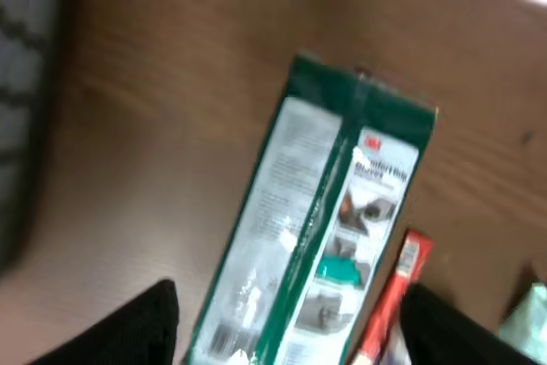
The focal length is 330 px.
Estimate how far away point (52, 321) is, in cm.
26.4
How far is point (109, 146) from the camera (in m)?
0.260
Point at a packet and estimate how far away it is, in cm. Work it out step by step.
Pixel: (345, 142)
Opposite edges: (243, 207), (380, 258)
Apparent span = sqrt((380 - 243)**2 + (258 - 207)**2) = 146 px
Real span ~ 13.0 cm
Depth = focal length * real span / apparent span = 330 * 13.0 / 146 = 29.4 cm
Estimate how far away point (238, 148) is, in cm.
27.7
